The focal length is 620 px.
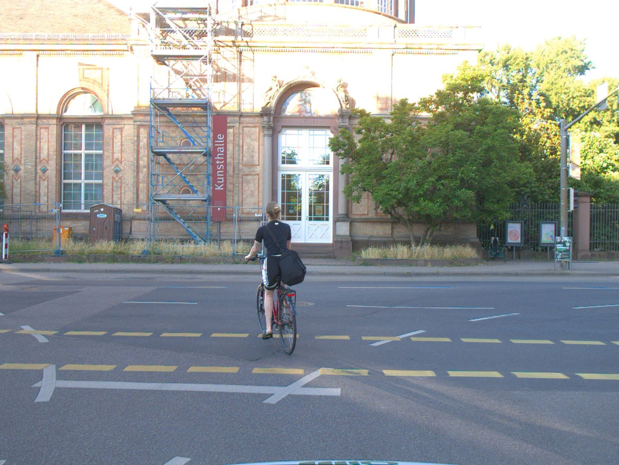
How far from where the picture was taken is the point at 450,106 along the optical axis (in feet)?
84.8

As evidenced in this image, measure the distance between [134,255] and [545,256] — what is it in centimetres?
1909

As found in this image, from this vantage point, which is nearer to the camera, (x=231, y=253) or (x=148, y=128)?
(x=231, y=253)

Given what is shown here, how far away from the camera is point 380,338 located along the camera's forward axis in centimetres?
870

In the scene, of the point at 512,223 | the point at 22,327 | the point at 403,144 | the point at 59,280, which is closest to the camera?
the point at 22,327

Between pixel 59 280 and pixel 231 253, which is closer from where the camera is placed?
pixel 59 280

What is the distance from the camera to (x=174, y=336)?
8.69 meters

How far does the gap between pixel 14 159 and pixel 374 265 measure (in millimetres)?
18532

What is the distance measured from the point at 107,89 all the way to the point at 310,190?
11.0 meters

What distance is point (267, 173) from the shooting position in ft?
95.5

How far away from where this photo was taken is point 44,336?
348 inches

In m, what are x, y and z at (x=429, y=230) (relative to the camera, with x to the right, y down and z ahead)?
(5.12, -0.08, 26.53)

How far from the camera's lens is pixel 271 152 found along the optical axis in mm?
29229

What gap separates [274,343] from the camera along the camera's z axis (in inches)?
321

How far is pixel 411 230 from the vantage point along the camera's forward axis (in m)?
27.0

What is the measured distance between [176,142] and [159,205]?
497 centimetres

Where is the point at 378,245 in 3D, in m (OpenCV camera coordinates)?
(3.28, 0.56, 29.37)

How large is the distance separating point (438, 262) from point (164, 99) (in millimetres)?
13558

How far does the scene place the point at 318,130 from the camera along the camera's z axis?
29.9 meters

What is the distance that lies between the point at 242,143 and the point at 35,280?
1329 centimetres

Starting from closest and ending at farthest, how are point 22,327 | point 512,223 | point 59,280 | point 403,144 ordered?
point 22,327 → point 59,280 → point 403,144 → point 512,223

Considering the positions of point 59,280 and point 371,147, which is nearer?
point 59,280

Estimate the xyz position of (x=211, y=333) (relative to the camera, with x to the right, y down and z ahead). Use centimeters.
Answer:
(-141, 138, 900)
